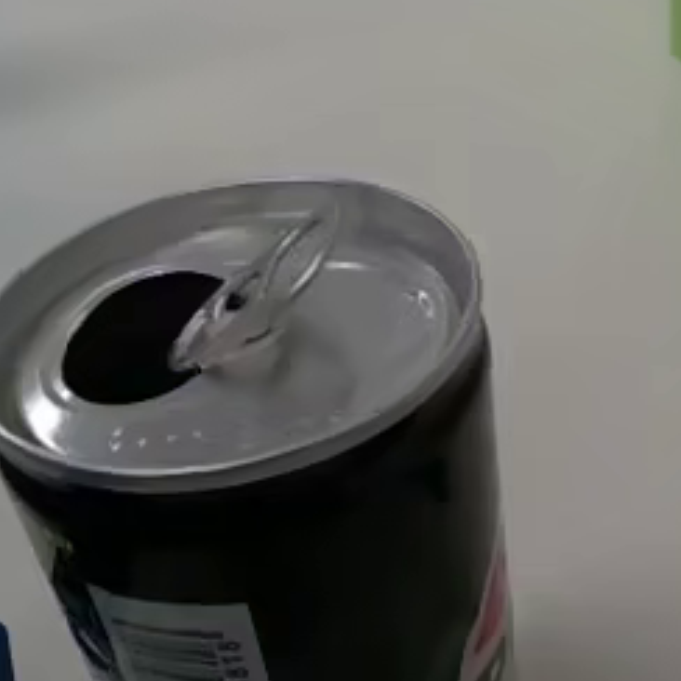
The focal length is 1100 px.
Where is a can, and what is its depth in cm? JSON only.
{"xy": [258, 604], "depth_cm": 10.1}
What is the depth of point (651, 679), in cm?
19.2
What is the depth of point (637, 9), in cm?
45.9
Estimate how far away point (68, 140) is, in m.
0.402
